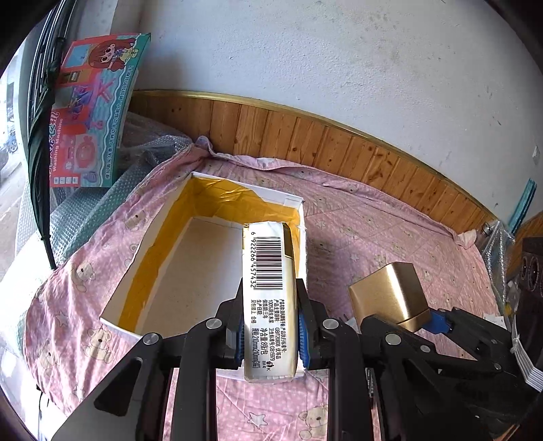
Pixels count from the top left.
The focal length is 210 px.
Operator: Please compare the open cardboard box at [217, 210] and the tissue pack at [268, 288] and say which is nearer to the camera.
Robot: tissue pack
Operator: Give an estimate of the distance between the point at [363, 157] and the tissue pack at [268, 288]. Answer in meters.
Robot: 0.668
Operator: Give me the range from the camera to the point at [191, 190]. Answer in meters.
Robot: 0.386
